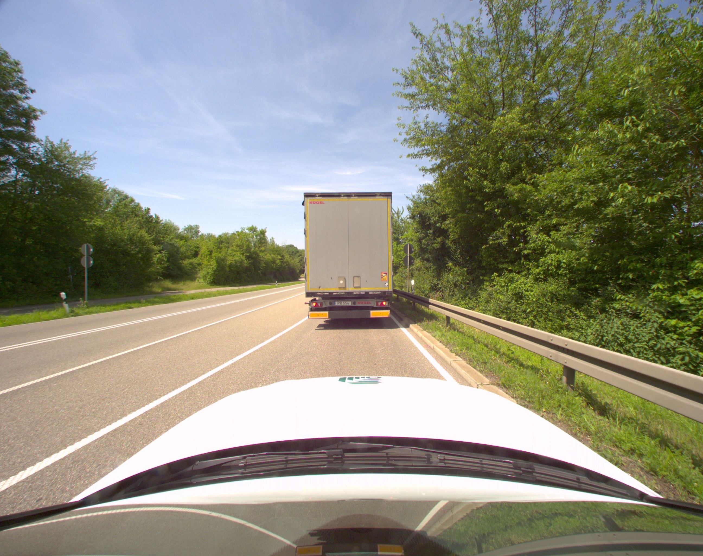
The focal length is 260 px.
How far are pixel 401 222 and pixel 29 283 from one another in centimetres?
3092

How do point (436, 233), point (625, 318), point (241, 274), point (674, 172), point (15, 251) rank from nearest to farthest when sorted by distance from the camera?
point (674, 172) → point (625, 318) → point (436, 233) → point (15, 251) → point (241, 274)

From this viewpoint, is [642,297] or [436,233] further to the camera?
[436,233]

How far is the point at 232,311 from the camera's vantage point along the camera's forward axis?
40.2ft

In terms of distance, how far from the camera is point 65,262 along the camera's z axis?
2000 centimetres

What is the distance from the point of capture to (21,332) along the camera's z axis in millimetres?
7778

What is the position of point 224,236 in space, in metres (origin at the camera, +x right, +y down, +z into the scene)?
(-37.11, -11.23, 74.31)

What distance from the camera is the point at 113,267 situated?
23859 mm

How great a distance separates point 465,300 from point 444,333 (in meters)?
5.87

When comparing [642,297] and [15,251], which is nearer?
[642,297]

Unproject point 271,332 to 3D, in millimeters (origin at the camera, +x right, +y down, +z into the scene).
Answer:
(-2351, 1537, 7322)

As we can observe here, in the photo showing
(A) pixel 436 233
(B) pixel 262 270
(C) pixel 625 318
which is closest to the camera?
(C) pixel 625 318

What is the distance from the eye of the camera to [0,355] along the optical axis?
5451 mm

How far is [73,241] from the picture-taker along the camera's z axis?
21070 millimetres

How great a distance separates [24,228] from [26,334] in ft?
50.2

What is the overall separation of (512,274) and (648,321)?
540 centimetres

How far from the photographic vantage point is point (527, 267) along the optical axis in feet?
27.5

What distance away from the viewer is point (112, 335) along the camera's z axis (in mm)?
7244

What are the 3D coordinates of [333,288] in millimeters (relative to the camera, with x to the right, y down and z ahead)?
(-671, 334, 7649)

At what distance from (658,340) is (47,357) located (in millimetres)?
10812

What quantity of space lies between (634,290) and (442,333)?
12.4ft

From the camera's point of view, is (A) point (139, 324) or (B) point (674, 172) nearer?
(B) point (674, 172)

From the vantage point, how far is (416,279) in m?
18.9
